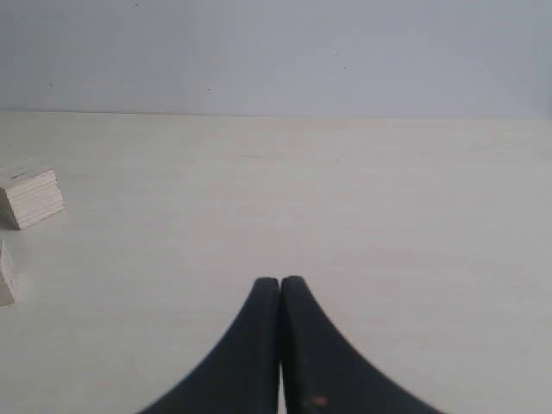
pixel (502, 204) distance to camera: 48 cm
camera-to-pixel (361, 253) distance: 41 cm
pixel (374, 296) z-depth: 36 cm
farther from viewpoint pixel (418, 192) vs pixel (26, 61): pixel (26, 61)
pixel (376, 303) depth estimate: 35 cm
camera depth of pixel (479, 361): 31 cm
